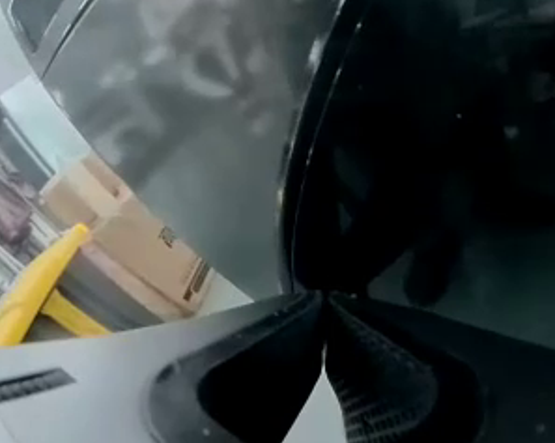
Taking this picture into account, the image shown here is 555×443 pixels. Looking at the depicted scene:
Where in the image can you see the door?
[554, 42]

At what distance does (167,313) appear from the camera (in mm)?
1087

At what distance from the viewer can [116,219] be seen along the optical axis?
95.5 cm

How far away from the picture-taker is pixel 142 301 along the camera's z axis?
1026 mm

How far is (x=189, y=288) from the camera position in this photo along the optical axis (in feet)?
3.796

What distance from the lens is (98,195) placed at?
0.984m

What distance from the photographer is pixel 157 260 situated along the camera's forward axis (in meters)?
1.065

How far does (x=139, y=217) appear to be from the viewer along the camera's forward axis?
102.1 centimetres
